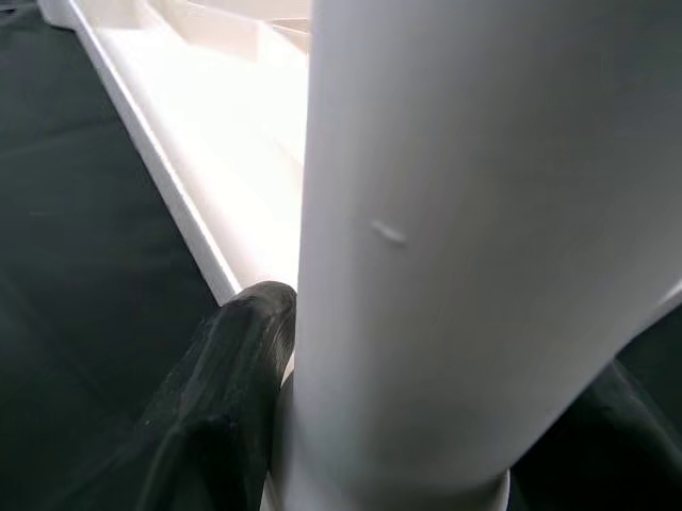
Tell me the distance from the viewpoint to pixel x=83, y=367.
152 mm

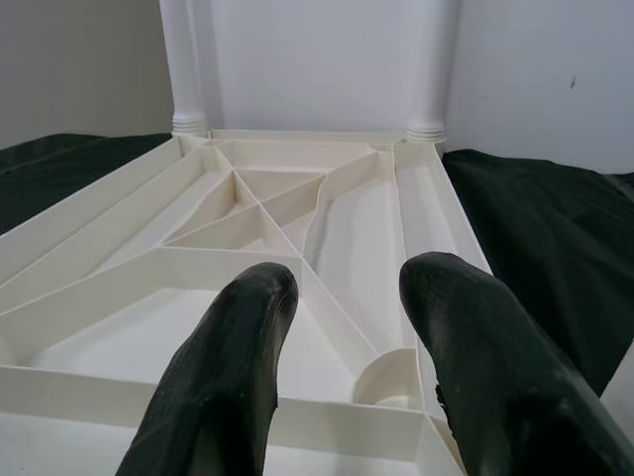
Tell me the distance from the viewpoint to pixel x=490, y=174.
503 mm

